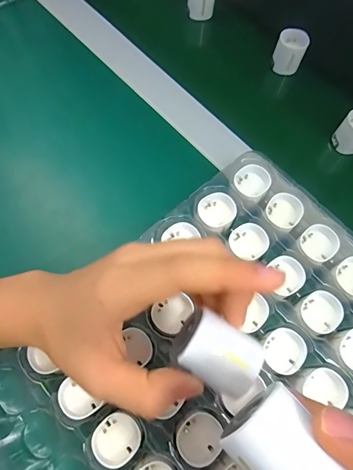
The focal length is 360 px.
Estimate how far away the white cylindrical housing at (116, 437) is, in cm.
23.5
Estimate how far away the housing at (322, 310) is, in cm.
27.0
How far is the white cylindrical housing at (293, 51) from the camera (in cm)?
39.3
